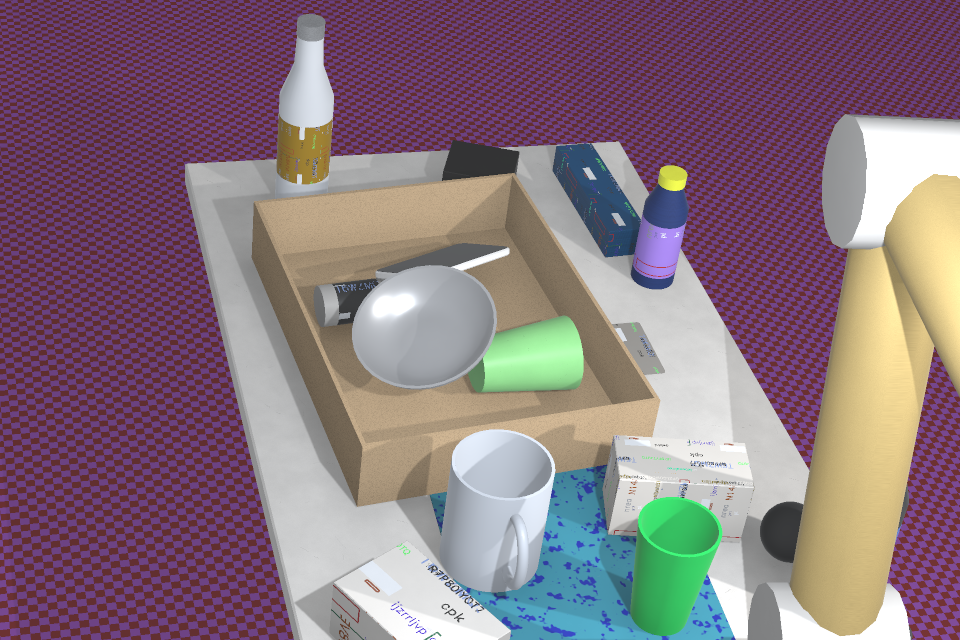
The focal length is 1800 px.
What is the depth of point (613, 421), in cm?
172.6
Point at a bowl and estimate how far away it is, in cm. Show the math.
Location: (424, 327)
Edges: (353, 345), (495, 309)
Size in pixels = √((495 − 353)² + (345 − 309)²) = 146 px
Actual size ≈ 14.4 cm
Depth = focal length × actual size ÷ size in pixels = 1800 × 14.4 ÷ 146 = 177.5 cm
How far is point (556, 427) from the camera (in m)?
1.70
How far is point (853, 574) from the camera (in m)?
1.37
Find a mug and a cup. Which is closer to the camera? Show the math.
Mug: pixel (492, 525), depth ≈ 155.9 cm
Cup: pixel (532, 359), depth ≈ 178.1 cm
Compare the depths: 155.9 < 178.1
Closer: mug
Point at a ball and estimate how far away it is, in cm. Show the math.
Location: (781, 530)
Edges: (774, 557), (784, 502)
Size in pixels = √((784 − 774)² + (557 − 502)²) = 56 px
Actual size ≈ 5.2 cm
Depth = focal length × actual size ÷ size in pixels = 1800 × 5.2 ÷ 56 = 167.1 cm
